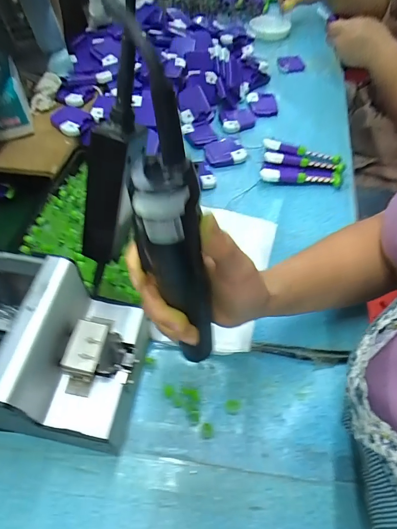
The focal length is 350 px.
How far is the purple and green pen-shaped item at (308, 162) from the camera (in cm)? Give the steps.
Edge pixels: (263, 156), (344, 168)
Actual span ~ 12.9 cm
Apparent span = sqrt((344 - 263)**2 + (168 - 156)**2) = 82 px
Depth = focal length * actual span / apparent span = 350 * 12.9 / 82 = 55.1 cm
